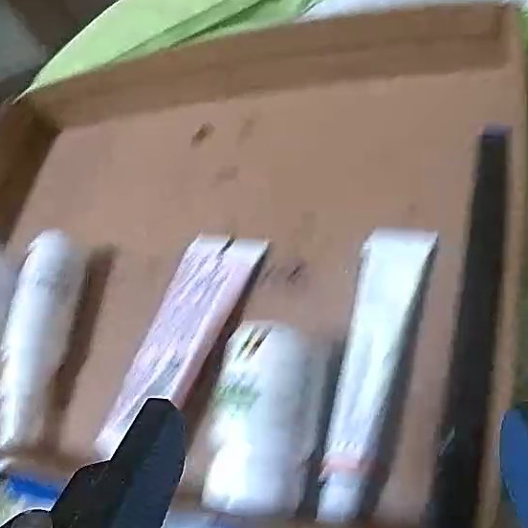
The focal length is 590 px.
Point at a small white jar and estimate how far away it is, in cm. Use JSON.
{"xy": [262, 410], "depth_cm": 17.6}
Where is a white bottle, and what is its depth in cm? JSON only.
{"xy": [42, 334], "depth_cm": 23.6}
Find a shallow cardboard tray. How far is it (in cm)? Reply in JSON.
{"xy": [253, 47], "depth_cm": 26.9}
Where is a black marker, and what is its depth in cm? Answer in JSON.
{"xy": [477, 334], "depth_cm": 19.2}
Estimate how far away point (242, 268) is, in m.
0.233
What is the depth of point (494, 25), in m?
0.227
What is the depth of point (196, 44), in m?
0.275
